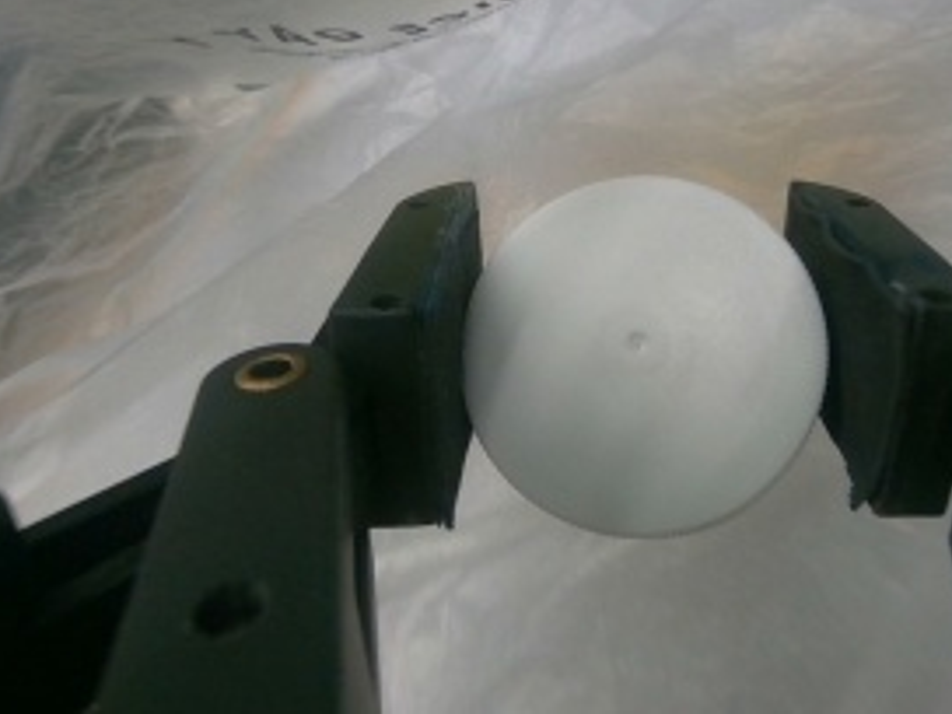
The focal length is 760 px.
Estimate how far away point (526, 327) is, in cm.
9.6
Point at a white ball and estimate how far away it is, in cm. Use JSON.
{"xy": [645, 351], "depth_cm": 9.1}
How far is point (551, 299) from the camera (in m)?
0.096
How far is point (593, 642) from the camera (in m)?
0.165
